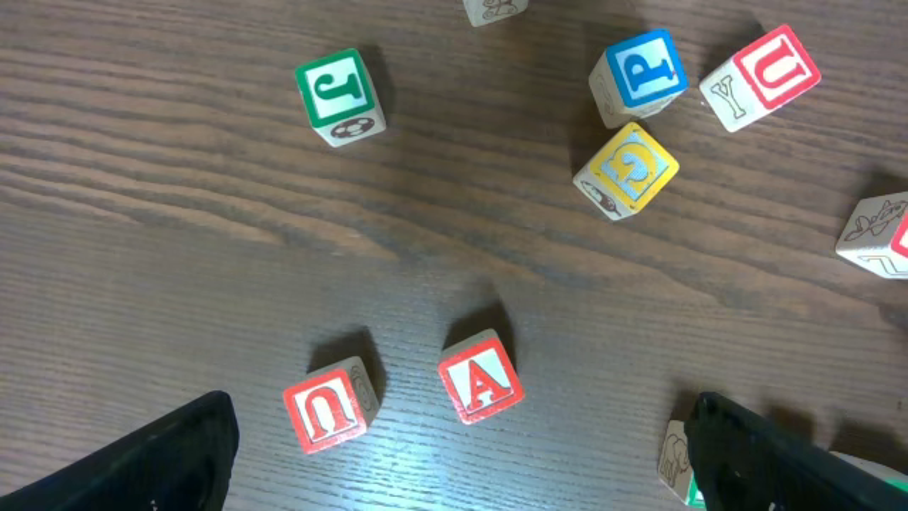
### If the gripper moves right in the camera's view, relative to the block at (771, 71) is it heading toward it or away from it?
toward it

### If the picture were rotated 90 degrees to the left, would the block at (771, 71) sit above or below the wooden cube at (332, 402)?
above

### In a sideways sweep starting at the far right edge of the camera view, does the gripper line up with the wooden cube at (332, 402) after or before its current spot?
after

